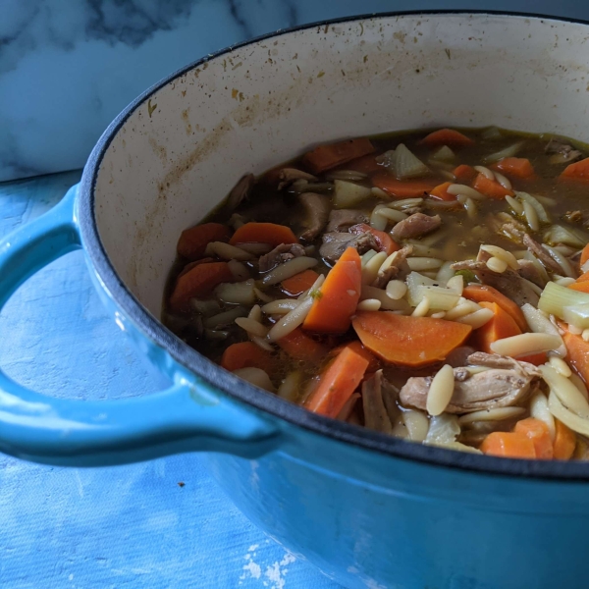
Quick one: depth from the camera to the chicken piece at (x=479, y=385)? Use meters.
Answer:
0.275m, roughly.
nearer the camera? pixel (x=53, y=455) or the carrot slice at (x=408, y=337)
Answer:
Pixel (x=53, y=455) is closer to the camera.
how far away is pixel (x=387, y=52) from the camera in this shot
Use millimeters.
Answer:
About 379mm from the camera.
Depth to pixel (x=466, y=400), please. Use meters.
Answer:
Looks like 0.274m.
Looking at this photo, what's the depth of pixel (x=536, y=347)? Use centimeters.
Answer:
About 28.8cm from the camera.
